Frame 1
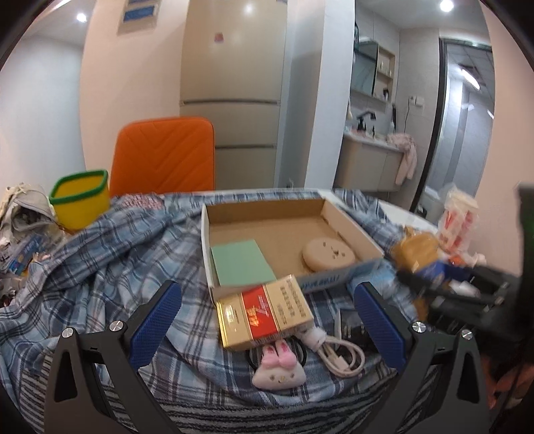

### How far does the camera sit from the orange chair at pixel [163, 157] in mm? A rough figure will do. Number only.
507

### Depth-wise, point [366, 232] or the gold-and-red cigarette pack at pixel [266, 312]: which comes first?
gold-and-red cigarette pack at pixel [266, 312]

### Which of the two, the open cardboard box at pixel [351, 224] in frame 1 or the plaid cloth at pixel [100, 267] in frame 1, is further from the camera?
open cardboard box

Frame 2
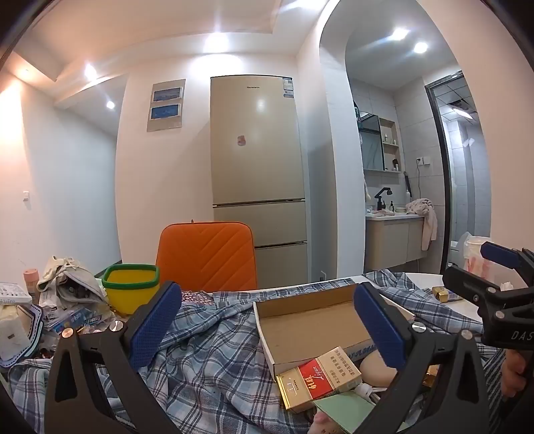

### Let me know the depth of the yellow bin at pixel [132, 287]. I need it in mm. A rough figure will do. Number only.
338

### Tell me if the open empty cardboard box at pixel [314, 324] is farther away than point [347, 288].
No

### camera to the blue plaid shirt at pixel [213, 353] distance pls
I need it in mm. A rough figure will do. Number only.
253

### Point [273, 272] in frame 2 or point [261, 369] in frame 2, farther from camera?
point [273, 272] in frame 2

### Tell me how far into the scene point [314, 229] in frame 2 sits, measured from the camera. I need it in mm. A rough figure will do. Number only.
1663

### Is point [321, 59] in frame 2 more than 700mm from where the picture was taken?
Yes

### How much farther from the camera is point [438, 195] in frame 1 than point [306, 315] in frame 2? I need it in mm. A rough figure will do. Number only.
1394

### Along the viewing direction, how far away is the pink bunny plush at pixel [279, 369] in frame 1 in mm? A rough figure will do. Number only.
141

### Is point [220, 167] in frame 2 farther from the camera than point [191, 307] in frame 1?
Yes

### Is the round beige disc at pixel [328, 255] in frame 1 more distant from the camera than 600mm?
No

